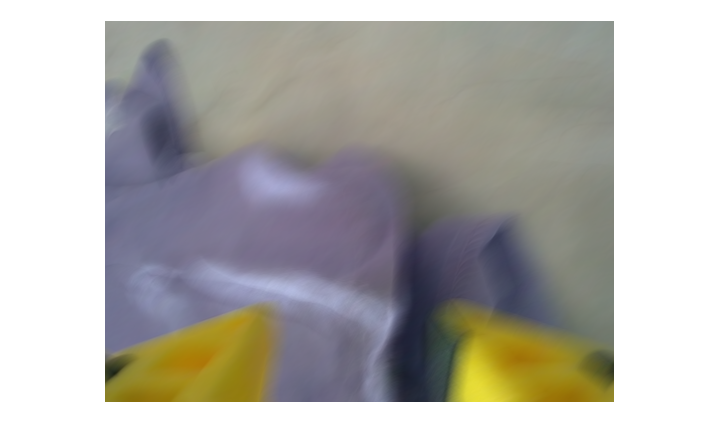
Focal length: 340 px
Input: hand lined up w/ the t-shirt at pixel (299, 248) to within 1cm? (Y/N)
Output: N
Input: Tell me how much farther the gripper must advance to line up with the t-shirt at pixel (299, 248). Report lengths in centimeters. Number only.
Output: 5.1
